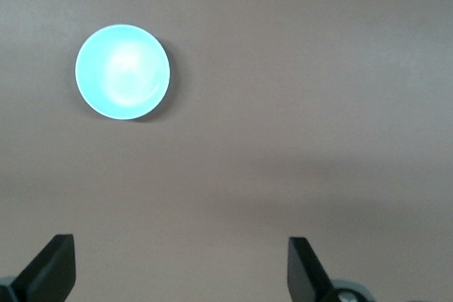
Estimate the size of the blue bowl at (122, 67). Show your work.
Real span ≈ 12.4 cm
Edge pixels: (122, 24), (122, 119)
Apparent span = 119 - 24 = 95 px
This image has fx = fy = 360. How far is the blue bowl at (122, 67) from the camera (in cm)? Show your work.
Depth = focal length × real span / apparent span = 360 × 12.4 / 95 = 47.0 cm
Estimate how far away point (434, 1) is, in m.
0.506
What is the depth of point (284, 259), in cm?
52.7
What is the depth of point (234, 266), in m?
0.526
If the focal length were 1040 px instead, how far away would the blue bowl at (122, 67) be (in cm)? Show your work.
Depth = focal length × real span / apparent span = 1040 × 12.4 / 95 = 135.7 cm
